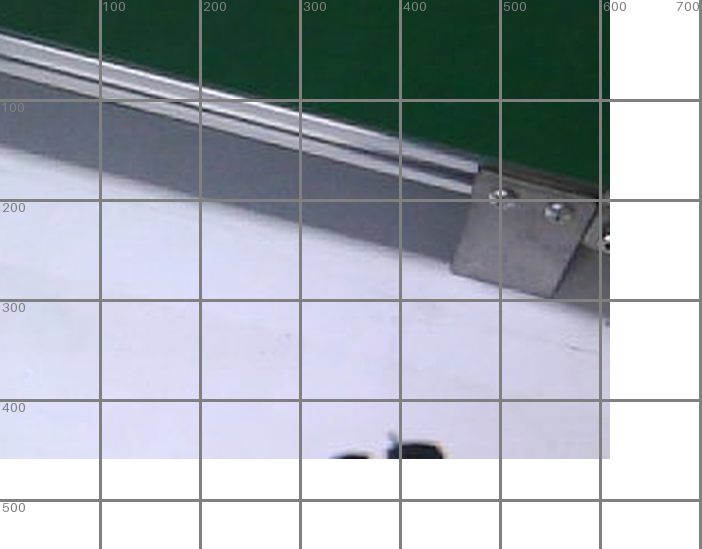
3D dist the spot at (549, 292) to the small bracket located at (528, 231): 40mm
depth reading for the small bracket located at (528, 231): 312mm
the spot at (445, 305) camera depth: 350mm
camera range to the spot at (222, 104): 305mm
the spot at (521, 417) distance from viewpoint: 334mm
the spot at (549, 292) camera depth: 344mm
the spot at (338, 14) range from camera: 312mm
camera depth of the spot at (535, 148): 294mm
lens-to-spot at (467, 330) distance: 346mm
